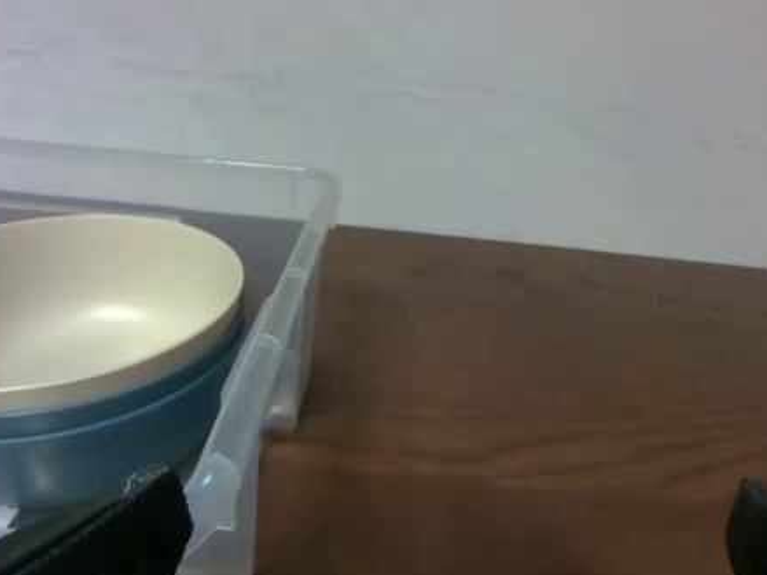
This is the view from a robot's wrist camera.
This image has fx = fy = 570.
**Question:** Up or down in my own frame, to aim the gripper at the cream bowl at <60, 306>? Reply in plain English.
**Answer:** In gripper coordinates, pointing straight at the cream bowl at <60, 306> requires the gripper to move down.

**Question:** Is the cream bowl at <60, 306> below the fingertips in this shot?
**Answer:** No.

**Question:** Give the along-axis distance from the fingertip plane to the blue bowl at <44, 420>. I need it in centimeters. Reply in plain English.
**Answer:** Along where the gripper points, the separation between its tips and the blue bowl at <44, 420> is 9.8 cm.

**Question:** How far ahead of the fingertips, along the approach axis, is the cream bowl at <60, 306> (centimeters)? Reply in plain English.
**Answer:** Measured along the approach axis, the fingertips are short of the cream bowl at <60, 306> by 21.3 cm.

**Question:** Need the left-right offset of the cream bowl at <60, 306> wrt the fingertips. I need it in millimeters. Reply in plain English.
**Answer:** The off-center distance of the cream bowl at <60, 306> from the gripper centerline is 218 mm to the left.

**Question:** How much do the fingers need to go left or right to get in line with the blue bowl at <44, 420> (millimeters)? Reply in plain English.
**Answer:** For the fingers to line up with the blue bowl at <44, 420>, the hand should shift 149 mm to the left.

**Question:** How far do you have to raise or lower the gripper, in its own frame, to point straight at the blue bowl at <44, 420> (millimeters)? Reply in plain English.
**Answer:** For the arm to point straight at the blue bowl at <44, 420>, its up/down shift in the gripper's own frame is 51 mm down.

